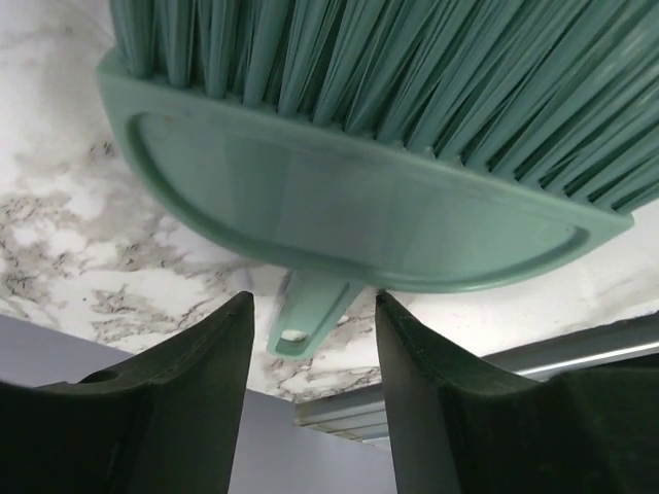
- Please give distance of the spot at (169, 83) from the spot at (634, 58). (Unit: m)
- 0.083 m.
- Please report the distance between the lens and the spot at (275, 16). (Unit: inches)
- 2.6 in.
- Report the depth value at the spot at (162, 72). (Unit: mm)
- 77 mm.
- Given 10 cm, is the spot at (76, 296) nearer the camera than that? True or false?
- False.
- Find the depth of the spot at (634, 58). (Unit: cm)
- 6.9 cm.
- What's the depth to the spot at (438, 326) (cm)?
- 16.8 cm.
